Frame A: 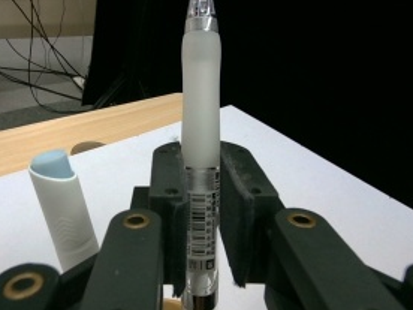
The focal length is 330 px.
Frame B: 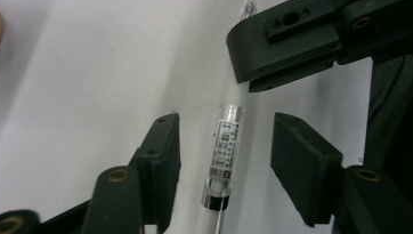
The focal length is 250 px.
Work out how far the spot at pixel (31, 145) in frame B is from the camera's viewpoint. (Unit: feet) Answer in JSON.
{"result_ft": 0.5}
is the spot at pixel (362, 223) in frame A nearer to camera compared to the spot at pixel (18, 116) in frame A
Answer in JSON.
{"result": true}
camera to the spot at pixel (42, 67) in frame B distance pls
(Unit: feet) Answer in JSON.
{"result_ft": 0.5}
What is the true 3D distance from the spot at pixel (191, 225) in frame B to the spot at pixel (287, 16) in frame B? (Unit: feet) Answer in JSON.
{"result_ft": 0.4}
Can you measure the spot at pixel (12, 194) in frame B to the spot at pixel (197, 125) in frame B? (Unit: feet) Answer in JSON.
{"result_ft": 0.4}
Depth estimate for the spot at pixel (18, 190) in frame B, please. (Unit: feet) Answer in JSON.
{"result_ft": 0.5}
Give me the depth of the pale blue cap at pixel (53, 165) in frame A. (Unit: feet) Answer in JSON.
{"result_ft": 0.3}
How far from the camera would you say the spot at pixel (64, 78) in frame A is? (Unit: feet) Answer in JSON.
{"result_ft": 6.4}
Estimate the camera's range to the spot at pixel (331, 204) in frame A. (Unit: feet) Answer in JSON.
{"result_ft": 1.2}
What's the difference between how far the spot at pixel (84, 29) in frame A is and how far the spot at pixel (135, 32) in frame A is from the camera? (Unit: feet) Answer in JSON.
{"result_ft": 1.6}
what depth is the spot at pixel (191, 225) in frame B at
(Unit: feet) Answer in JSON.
{"result_ft": 0.5}
